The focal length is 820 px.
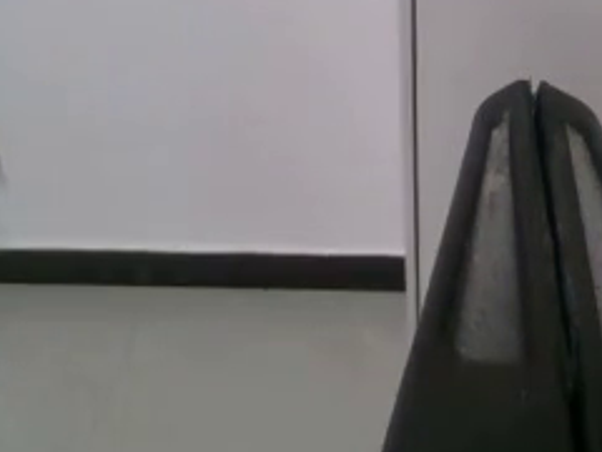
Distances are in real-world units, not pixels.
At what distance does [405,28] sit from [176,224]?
2.101 ft

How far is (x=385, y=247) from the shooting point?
1107 millimetres

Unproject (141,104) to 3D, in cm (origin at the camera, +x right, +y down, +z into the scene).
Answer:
(-17.7, -14.1, 99.2)

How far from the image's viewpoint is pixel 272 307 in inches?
45.92

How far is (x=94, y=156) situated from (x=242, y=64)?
0.800ft

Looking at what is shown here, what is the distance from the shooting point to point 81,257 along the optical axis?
1.191 metres

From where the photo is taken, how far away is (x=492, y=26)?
547mm

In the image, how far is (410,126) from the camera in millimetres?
610

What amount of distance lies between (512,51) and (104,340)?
775 mm

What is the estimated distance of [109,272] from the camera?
1.203 meters

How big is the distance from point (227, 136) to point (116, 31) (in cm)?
17.3

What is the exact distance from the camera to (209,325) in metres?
1.161

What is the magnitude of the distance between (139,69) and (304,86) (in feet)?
0.596

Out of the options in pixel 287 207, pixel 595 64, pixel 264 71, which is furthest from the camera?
pixel 287 207

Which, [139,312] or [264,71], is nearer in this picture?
[264,71]

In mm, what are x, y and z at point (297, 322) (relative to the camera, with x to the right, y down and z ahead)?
(0, 127, 1145)

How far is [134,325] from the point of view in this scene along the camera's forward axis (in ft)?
3.865

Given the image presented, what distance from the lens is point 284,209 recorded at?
1085 millimetres

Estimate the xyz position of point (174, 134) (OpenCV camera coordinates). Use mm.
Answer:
(-144, -110, 1021)

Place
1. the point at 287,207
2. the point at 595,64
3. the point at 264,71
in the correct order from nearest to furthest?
1. the point at 595,64
2. the point at 264,71
3. the point at 287,207

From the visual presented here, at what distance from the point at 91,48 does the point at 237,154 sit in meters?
0.201

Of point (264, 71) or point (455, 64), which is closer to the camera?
point (455, 64)
